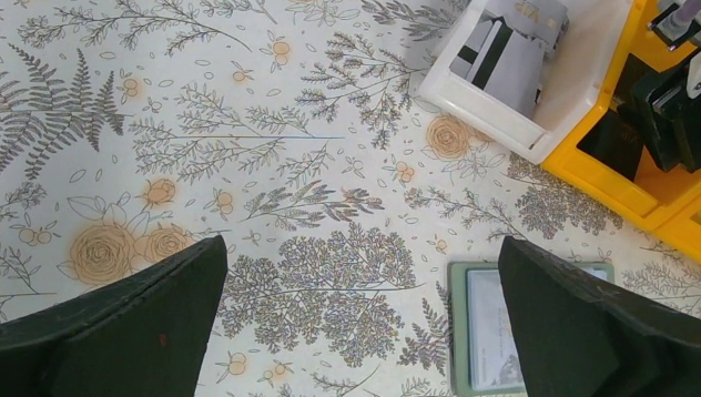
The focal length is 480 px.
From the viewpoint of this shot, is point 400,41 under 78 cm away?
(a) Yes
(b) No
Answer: a
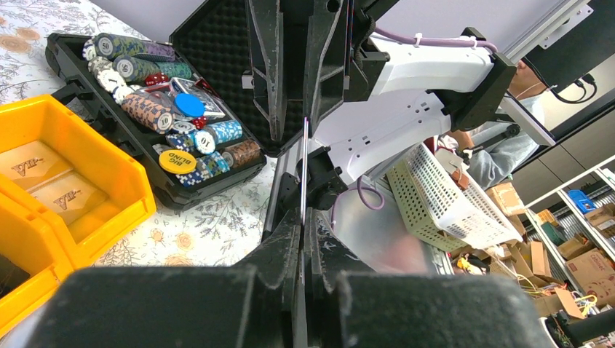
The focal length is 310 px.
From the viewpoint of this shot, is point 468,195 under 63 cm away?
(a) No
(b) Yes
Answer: a
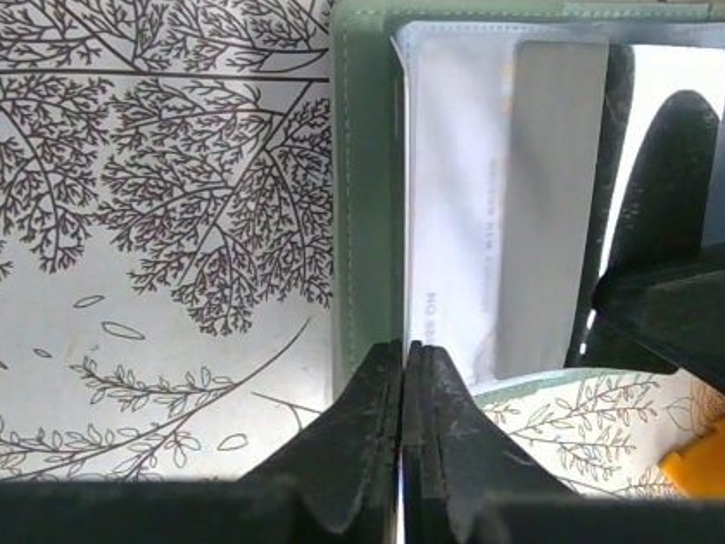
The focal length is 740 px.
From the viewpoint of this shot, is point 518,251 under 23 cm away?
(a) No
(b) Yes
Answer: b
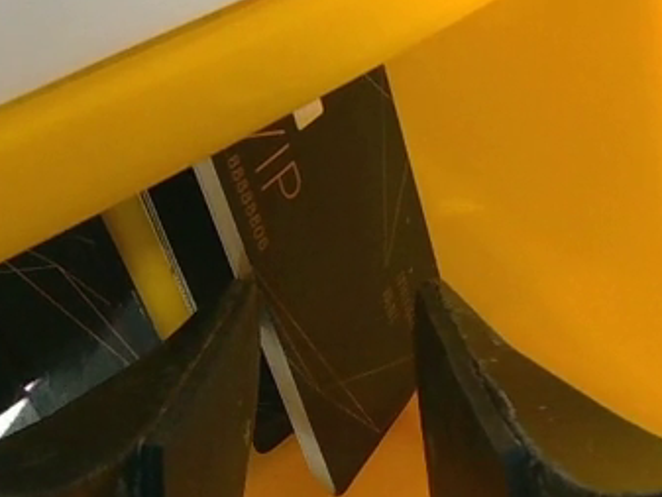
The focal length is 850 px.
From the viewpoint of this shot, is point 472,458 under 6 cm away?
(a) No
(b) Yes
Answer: a
